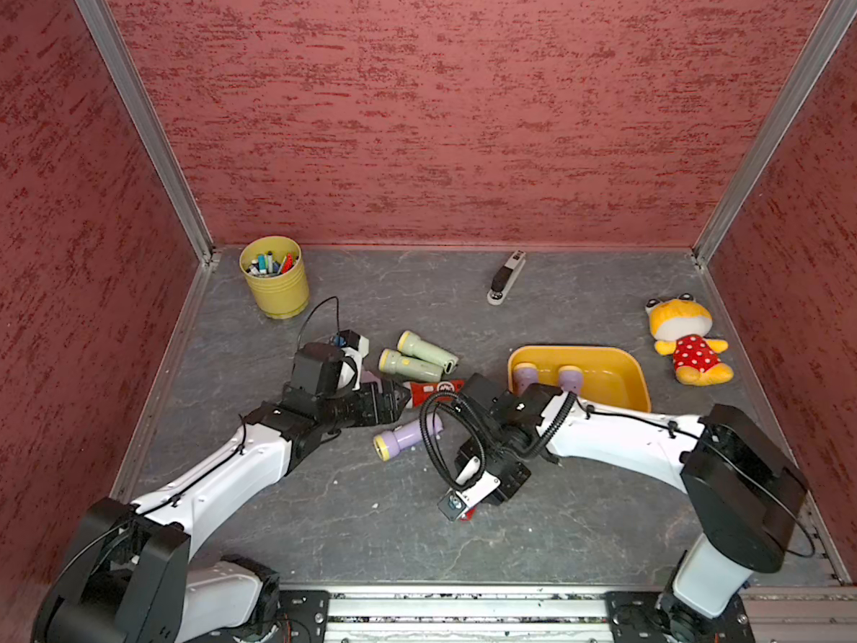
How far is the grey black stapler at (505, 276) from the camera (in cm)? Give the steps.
True size ~ 14.3 cm
Edge pixels: (491, 303), (519, 248)
Size in the image = sqrt((519 - 491)**2 + (303 - 248)**2) = 62 px
Focal length ~ 520 px
Depth = focal length * true size / size in the image = 520 * 14.3 / 62 = 119.9 cm
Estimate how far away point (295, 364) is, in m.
0.679
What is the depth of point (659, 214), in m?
1.189
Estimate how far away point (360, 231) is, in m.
1.233
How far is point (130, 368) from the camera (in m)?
0.979
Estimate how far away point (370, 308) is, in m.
1.124
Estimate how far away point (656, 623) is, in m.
0.749
